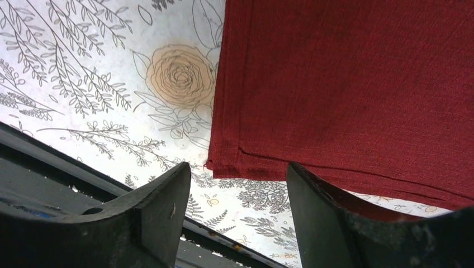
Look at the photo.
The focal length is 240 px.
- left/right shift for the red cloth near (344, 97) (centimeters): 6.2 right
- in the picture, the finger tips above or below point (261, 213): above
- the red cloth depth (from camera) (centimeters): 13.9
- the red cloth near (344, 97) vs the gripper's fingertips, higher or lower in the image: higher
